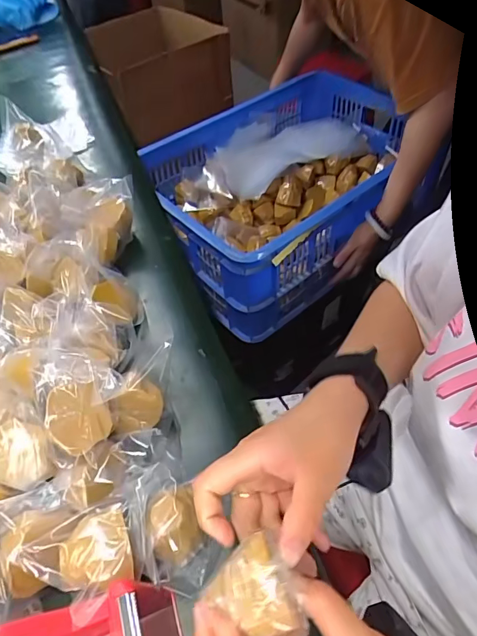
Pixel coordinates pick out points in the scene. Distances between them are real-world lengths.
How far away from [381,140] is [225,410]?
767 mm

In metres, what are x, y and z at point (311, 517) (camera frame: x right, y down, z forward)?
(0.042, 0.114, 0.249)

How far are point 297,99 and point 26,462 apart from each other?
0.890 m

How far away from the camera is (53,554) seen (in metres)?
0.305

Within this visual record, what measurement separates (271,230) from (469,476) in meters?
0.696

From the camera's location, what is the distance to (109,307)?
419mm

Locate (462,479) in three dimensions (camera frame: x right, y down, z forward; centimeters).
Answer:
(15.3, 11.1, 29.7)

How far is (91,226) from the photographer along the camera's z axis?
1.697ft

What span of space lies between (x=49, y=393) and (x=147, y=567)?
148mm

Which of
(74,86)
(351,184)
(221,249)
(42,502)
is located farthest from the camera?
(351,184)

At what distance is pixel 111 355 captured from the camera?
1.390 feet

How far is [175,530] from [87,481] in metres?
0.079

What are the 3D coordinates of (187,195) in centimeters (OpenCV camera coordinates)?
(-10.9, -26.2, 93.1)

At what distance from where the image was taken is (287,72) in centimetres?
102.3

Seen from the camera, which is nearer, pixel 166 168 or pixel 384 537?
pixel 384 537

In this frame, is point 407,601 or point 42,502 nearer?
point 42,502

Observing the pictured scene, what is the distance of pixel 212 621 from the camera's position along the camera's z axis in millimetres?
222

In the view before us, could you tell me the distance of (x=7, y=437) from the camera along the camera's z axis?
364 mm

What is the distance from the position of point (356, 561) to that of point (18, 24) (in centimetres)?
130.6

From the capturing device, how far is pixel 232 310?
808 millimetres

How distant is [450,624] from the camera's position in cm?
39.6

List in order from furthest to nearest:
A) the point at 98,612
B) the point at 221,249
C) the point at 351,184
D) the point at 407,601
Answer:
the point at 351,184, the point at 221,249, the point at 407,601, the point at 98,612
